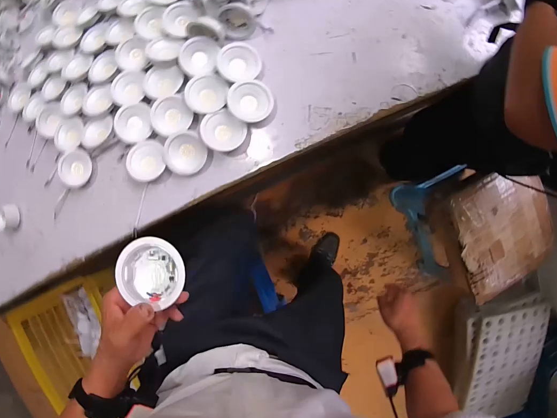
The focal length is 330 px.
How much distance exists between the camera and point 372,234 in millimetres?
1267

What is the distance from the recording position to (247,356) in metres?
0.42

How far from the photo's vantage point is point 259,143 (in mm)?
530

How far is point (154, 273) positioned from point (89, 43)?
52.9 centimetres

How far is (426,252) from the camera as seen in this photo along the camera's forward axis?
106.1 cm

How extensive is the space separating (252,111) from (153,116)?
0.17m

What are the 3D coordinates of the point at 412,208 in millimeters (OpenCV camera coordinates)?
(453, -5, 1046)

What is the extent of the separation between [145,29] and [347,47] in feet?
1.22

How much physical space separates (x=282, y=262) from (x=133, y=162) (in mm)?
884

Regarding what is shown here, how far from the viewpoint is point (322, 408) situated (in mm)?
299

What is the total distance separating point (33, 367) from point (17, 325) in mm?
209

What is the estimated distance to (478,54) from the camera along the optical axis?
47.3 centimetres

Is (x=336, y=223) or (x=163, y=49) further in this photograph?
(x=336, y=223)

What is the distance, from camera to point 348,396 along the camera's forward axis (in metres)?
1.39

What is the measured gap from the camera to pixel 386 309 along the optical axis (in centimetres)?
57.7

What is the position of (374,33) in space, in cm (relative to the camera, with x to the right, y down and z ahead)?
(17.1, -30.3, 49.7)

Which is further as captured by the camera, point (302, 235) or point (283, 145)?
point (302, 235)

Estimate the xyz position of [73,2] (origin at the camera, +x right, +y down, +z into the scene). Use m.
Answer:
(-0.455, -0.483, 0.534)

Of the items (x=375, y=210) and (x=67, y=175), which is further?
(x=375, y=210)

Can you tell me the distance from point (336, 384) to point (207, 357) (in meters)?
0.25

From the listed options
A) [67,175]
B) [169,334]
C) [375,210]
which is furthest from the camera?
[375,210]

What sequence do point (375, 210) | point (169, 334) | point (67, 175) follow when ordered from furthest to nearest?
point (375, 210) > point (67, 175) > point (169, 334)

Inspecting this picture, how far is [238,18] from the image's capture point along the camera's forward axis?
49.7 cm
